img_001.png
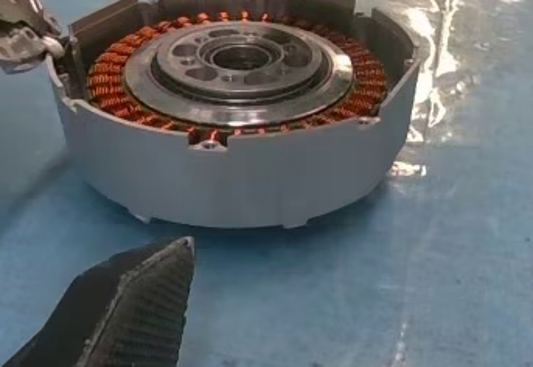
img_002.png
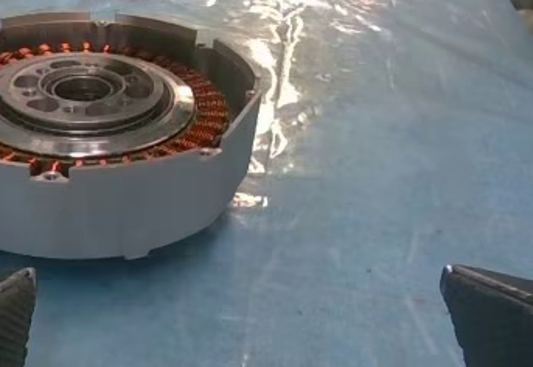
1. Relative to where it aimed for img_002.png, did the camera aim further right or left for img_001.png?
left
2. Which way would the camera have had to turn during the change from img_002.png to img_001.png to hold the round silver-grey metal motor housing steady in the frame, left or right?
right
